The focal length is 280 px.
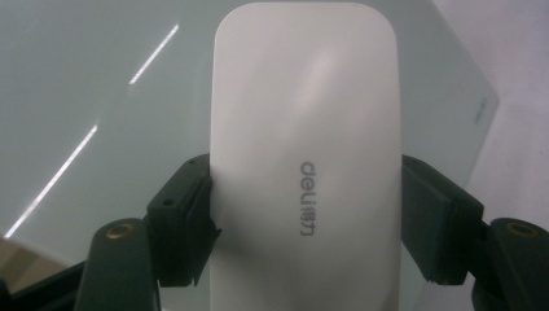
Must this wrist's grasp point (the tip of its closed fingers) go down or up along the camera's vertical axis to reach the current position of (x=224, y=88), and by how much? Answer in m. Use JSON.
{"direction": "up", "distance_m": 0.028}

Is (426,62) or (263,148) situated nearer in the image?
(263,148)

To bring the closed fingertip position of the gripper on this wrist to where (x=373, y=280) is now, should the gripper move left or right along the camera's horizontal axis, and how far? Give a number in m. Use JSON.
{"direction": "right", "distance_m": 0.020}

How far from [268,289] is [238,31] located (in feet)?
0.262

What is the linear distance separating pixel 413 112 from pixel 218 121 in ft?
0.416

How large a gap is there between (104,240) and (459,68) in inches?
8.51

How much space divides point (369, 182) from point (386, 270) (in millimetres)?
28

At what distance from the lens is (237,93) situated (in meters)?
0.087

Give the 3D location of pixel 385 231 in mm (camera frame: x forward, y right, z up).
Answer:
(85, 33, -23)

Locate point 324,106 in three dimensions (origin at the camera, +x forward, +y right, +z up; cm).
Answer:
(8.5, 1.5, 1.5)

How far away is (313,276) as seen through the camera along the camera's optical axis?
83 mm

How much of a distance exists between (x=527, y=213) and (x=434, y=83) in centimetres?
9.2

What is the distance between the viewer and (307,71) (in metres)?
0.087

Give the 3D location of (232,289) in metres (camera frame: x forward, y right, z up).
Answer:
(0.084, -0.013, -0.040)

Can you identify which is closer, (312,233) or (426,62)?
(312,233)

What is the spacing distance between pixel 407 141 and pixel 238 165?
0.117 meters

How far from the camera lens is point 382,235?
85 millimetres

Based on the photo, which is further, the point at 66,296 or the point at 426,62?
the point at 426,62

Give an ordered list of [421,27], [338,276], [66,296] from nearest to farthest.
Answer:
[66,296] < [338,276] < [421,27]

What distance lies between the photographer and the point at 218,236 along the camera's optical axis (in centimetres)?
8.6

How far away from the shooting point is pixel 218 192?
0.086m

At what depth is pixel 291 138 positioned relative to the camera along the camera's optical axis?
84 millimetres

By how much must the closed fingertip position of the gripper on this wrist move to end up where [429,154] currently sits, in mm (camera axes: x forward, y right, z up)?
(57, 85, 8)

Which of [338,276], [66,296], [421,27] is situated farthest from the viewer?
[421,27]

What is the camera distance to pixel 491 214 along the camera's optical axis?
17.1 centimetres

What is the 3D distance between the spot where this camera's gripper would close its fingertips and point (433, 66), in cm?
12.3

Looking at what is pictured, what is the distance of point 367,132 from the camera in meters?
0.086
